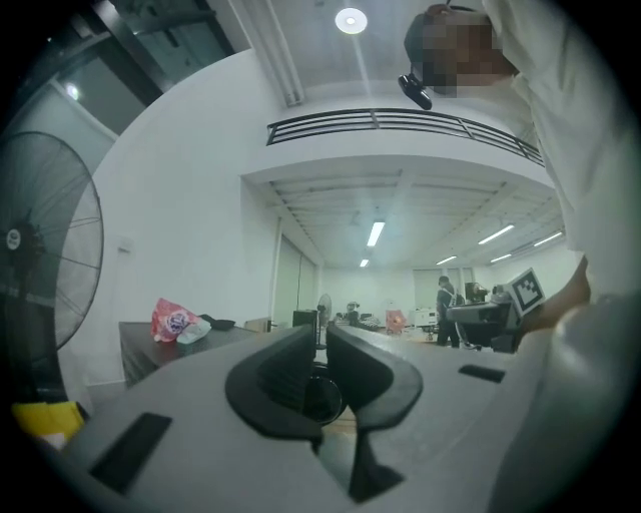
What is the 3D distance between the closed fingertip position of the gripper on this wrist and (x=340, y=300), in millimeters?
6300

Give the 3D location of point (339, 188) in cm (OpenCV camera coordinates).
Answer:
(30.2, -101.5, 223.5)

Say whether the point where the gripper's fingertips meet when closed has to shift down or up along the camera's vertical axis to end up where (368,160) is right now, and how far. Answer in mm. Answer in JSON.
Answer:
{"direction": "up", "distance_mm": 1015}

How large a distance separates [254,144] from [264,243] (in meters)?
1.501

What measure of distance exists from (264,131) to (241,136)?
2.326ft

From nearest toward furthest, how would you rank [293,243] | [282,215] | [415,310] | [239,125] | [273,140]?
[239,125]
[273,140]
[282,215]
[293,243]
[415,310]

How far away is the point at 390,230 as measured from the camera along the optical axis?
3.502 m

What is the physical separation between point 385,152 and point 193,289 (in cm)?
219.0

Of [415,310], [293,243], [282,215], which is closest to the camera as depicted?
[282,215]

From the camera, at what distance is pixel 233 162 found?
1480mm

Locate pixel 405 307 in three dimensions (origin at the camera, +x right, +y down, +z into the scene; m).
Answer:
(3.545, 2.212, 5.591)

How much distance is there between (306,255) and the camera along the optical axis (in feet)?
16.449

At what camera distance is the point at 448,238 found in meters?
3.621

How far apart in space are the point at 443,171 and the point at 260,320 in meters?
3.034

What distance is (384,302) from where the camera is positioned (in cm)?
577.3

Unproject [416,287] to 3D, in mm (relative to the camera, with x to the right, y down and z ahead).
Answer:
(4191, 1445, 5838)

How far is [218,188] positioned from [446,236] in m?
5.128

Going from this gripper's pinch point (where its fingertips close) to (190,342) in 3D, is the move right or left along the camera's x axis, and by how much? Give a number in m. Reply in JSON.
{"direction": "left", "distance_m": 0.534}

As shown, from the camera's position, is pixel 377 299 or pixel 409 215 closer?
pixel 409 215

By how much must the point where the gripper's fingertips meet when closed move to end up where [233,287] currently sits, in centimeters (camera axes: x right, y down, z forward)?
(-98.2, 32.5, 145.5)

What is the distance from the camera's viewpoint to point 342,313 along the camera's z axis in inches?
233.24

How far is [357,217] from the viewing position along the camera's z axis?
3070 millimetres

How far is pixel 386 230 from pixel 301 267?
2.657m

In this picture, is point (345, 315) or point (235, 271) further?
point (345, 315)

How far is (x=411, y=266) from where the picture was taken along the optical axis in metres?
6.123

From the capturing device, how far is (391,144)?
129.1 cm

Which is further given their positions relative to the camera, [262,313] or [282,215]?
[282,215]
